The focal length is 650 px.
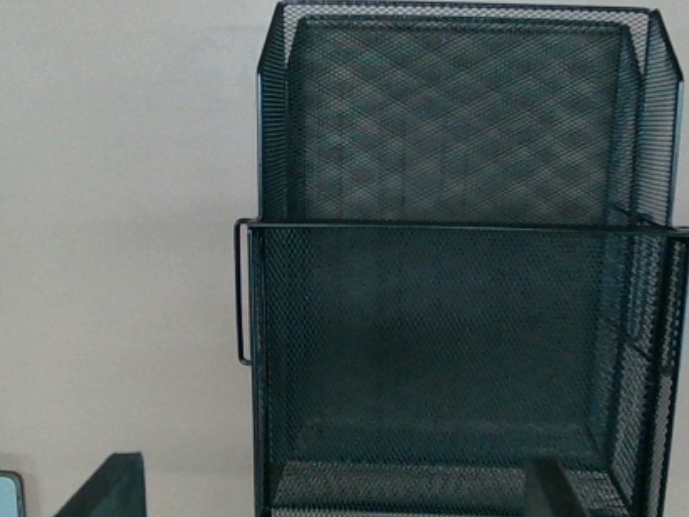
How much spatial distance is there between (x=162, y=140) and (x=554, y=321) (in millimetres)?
341

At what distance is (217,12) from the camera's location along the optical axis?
0.487 metres

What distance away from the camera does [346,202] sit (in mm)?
506

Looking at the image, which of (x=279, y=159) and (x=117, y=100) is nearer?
(x=279, y=159)

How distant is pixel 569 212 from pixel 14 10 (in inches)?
17.91

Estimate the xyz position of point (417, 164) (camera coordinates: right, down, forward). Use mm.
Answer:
(57, -73, 494)

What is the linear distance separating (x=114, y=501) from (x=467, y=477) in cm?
36.4

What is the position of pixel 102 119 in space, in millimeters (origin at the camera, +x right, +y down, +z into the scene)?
(-189, -109, 512)

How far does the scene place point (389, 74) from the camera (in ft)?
1.580

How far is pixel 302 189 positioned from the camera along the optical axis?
19.86 inches

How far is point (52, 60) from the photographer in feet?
1.658

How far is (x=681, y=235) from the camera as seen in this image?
1.108 ft

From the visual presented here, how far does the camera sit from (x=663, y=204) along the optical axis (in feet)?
1.210

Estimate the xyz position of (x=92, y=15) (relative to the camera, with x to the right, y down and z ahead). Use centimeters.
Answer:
(-19.2, -18.5, 49.6)

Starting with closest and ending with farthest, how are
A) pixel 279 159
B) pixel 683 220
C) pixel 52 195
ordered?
pixel 279 159
pixel 683 220
pixel 52 195

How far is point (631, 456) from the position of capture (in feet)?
1.372

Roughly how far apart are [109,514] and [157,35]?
17.06 inches

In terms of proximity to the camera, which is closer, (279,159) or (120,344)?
(279,159)

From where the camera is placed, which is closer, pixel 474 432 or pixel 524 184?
pixel 524 184

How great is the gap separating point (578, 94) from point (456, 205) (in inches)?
4.88

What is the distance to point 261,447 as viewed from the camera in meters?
0.398

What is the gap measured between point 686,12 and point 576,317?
0.245m

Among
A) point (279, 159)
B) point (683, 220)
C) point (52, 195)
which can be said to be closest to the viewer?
point (279, 159)
